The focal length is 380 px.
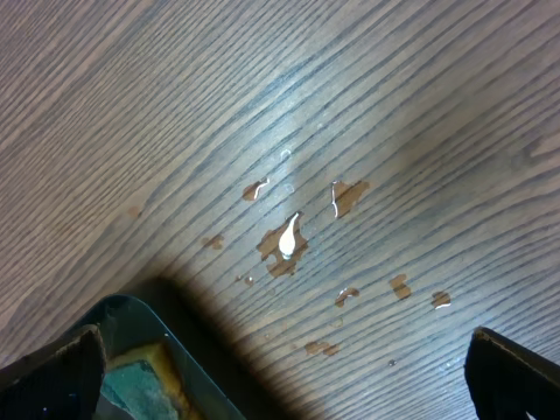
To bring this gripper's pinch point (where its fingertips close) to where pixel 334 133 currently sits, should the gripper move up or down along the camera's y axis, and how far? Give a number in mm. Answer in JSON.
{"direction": "up", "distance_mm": 81}

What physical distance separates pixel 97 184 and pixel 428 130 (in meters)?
0.223

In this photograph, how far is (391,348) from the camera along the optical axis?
9.96 inches

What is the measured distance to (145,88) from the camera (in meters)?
0.246

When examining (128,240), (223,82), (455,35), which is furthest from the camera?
(128,240)

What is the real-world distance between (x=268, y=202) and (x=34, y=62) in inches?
7.34

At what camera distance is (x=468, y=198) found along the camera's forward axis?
223 millimetres

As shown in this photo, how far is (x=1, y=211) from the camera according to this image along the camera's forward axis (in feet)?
0.949

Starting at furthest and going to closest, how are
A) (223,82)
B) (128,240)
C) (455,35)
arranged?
(128,240) > (223,82) > (455,35)

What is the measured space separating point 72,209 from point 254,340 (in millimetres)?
163

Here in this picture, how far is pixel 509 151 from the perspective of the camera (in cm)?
21.3

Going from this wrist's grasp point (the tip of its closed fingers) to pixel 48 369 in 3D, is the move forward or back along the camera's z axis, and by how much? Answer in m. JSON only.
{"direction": "back", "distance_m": 0.021}

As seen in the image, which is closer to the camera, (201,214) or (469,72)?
(469,72)

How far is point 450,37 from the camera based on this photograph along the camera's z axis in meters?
0.206

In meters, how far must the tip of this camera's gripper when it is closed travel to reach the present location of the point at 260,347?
0.189

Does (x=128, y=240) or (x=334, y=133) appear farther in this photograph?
(x=128, y=240)

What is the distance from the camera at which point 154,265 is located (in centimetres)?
27.4

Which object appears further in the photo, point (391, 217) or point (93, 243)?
point (93, 243)

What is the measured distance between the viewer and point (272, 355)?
272 mm

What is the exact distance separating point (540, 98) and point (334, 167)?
11.9cm

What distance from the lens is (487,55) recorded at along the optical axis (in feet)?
0.670

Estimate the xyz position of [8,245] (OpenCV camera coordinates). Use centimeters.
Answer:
(-21.2, 2.8, 29.5)

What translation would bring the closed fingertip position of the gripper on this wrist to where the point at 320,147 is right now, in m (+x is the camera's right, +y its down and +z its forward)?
(0.024, -0.073, 0.138)

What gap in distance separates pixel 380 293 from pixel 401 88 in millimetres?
128

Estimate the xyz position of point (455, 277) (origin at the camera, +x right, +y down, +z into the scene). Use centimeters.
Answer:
(11.0, 4.2, 23.4)

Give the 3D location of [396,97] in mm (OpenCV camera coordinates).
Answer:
(67, -65, 218)

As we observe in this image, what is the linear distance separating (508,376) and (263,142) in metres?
0.188
